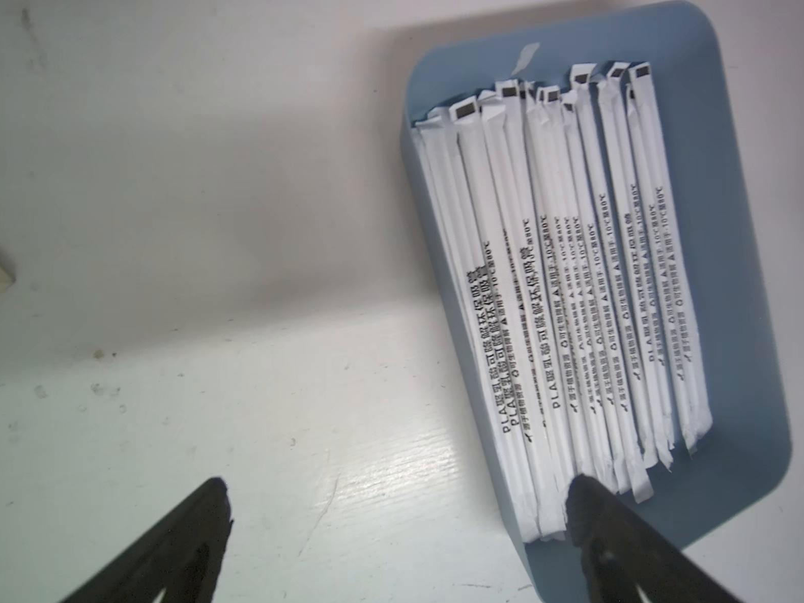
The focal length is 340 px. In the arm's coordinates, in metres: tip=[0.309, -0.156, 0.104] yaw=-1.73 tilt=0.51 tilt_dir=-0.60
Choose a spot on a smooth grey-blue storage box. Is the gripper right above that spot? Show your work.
Smooth grey-blue storage box: at (716, 482)
Where the gripper would land: (366, 397)
Gap right in the image ≈ 0.219 m
Gap up in the image ≈ -0.058 m
Image right, in the arm's axes = (cos(yaw), sin(yaw)) = (cos(-1.73), sin(-1.73)) = (-0.159, -0.987)
Image up, in the arm's axes = (-sin(yaw), cos(yaw)) = (0.987, -0.159)
Move = gap right × image right + gap up × image up = 0.219 × (-0.159, -0.987) + (-0.058) × (0.987, -0.159) = (-0.092, -0.207) m
New position = tip + move = (0.309, -0.156) + (-0.092, -0.207) = (0.217, -0.363) m
Distance to move = √((-0.092)² + (-0.207)²) = 0.227 m
Lined up (within 0.02 m)? 0.227 ≥ 0.02, so no
